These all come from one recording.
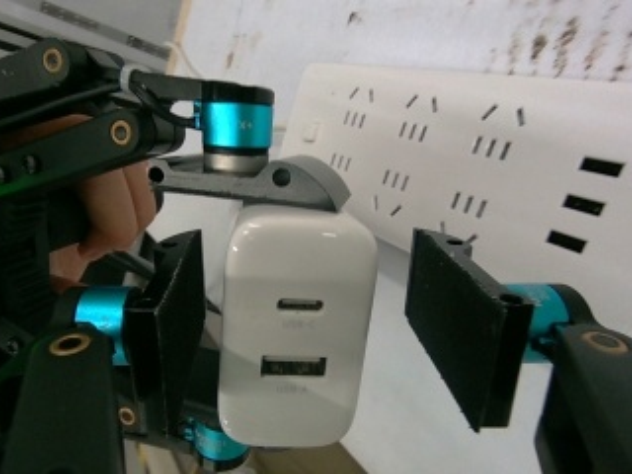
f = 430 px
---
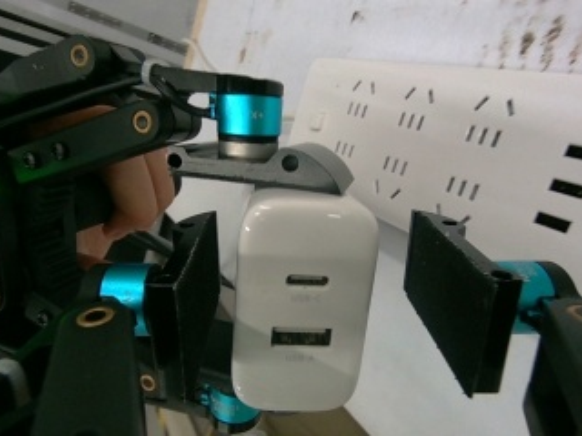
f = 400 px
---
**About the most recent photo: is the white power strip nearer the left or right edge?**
Right

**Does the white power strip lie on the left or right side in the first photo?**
Right

